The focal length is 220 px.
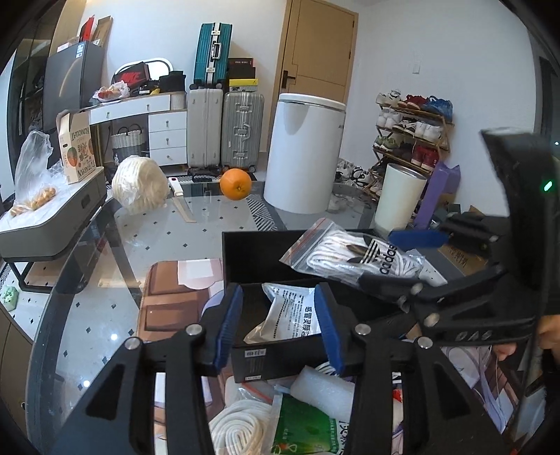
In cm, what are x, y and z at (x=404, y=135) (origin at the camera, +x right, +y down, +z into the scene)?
(99.9, -77.6, 138.6)

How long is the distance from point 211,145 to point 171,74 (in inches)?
30.32

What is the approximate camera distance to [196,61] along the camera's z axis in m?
1.238

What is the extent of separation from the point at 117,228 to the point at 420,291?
41.9 centimetres

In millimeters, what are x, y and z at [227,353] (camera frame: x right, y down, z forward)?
(-21, 49, 76)

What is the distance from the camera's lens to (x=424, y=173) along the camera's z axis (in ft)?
4.171

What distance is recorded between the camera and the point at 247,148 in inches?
70.55

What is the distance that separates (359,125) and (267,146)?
3.636ft

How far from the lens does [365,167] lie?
2182 mm

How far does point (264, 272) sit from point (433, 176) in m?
1.472

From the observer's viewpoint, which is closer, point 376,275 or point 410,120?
point 376,275

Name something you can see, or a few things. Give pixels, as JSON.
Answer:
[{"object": "glass worktop", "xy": [116, 280]}]

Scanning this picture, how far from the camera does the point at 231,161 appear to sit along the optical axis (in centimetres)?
181.8

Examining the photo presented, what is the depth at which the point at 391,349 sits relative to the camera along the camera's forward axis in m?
0.067

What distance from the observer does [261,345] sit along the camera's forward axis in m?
0.110

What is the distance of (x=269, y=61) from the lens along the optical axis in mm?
1733

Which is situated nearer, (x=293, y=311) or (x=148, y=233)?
(x=293, y=311)

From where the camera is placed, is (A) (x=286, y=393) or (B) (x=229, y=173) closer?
(A) (x=286, y=393)
